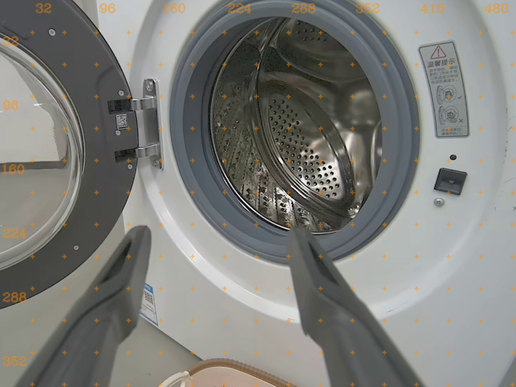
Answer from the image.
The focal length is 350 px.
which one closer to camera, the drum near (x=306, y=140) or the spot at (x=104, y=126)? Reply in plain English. The spot at (x=104, y=126) is in front.
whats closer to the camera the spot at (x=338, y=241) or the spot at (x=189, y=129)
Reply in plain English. The spot at (x=338, y=241) is closest.
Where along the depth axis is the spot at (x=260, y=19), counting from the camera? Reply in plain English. Its depth is about 17.0 in.
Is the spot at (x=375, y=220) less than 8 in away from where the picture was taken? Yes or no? no
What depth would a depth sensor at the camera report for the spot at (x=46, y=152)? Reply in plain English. The depth is 17.8 in.
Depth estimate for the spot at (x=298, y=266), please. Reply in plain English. Somewhere near 3.9 in.
